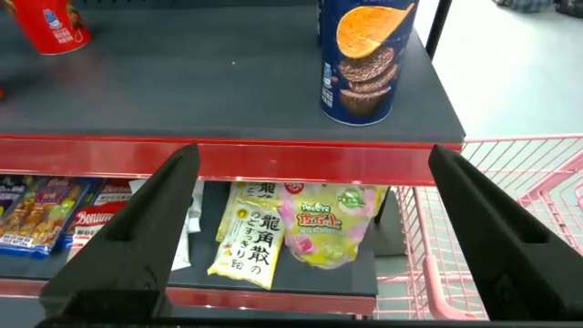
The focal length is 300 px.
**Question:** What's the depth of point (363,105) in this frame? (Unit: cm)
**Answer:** 24.4 cm

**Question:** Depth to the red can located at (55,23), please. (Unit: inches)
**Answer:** 14.1 in

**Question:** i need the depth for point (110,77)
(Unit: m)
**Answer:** 0.336 m

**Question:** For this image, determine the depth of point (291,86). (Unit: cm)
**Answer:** 30.7 cm

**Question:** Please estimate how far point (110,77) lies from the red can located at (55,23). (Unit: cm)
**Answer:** 10.7 cm

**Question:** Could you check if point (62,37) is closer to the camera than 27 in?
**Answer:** Yes

